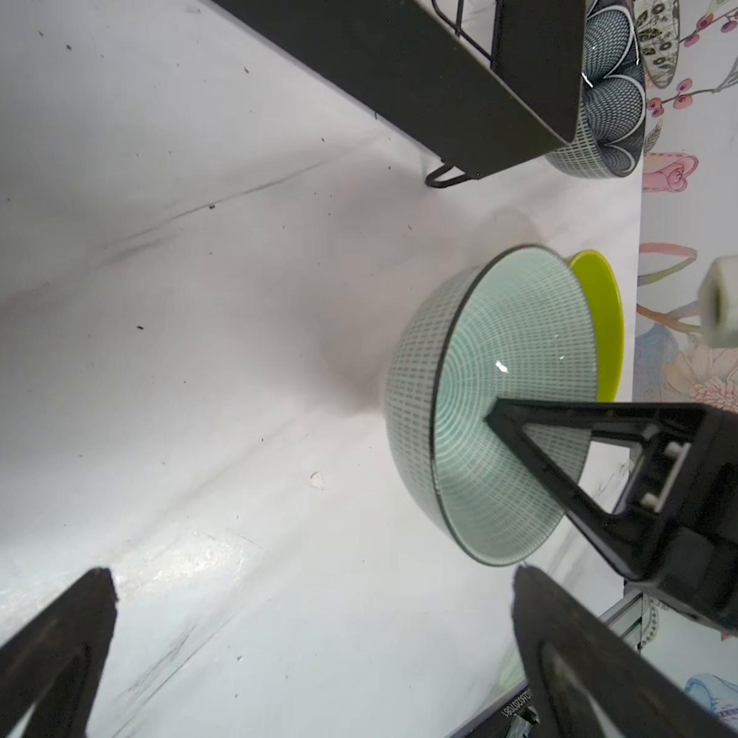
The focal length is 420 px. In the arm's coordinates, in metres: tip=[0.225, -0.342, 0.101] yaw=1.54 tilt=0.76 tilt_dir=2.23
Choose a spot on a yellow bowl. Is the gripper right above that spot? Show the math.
Yellow bowl: at (589, 265)
Spot straight below the gripper: (174, 492)
Offset right in the image ~ 0.270 m
Offset up in the image ~ 0.110 m
Image right, in the arm's axes = (cos(yaw), sin(yaw)) = (cos(1.54), sin(1.54)) = (0.031, 1.000)
Image up, in the arm's axes = (-sin(yaw), cos(yaw)) = (-1.000, 0.031)
Move = offset right * image right + offset up * image up = 0.270 * (0.031, 1.000) + 0.110 * (-1.000, 0.031) = (-0.102, 0.273) m
New position = tip + move = (0.225, -0.342) + (-0.102, 0.273) = (0.123, -0.069) m
Distance to move = sqrt((-0.102)**2 + 0.273**2) = 0.291 m
Lined up (within 0.02 m)? 0.291 >= 0.02, so no
